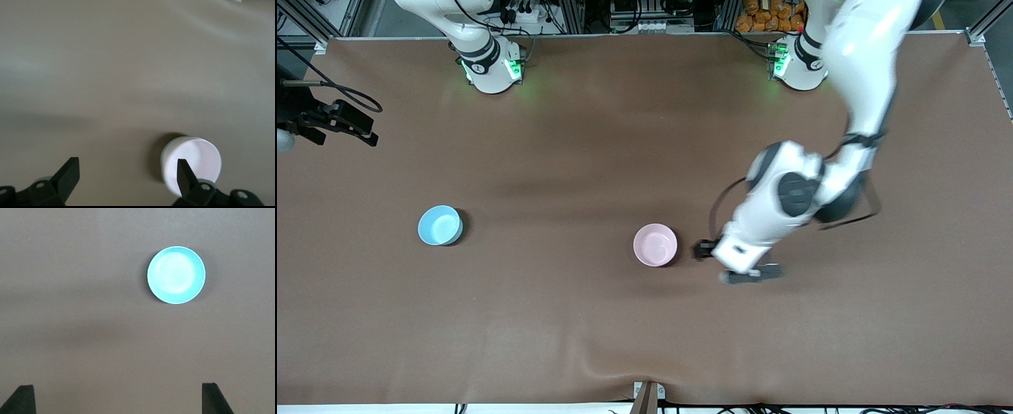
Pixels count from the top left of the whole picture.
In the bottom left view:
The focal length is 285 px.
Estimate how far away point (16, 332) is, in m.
0.652
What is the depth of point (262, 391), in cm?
67.0
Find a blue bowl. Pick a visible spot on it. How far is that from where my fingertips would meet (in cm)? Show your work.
Where the fingertips would meet: at (118, 388), depth: about 16.4 cm
Blue bowl: at (176, 275), depth: about 62.4 cm
Ahead = object depth - fingertip depth = 62.4 - 16.4 = 46.0 cm
Right of the fingertips: about 9.6 cm
Down from the fingertips: about -8.1 cm
Distance = sqrt(ahead^2 + right^2 + down^2) = sqrt(46.0^2 + 9.6^2 + (-8.1)^2) = 47.7 cm
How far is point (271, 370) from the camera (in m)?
0.663
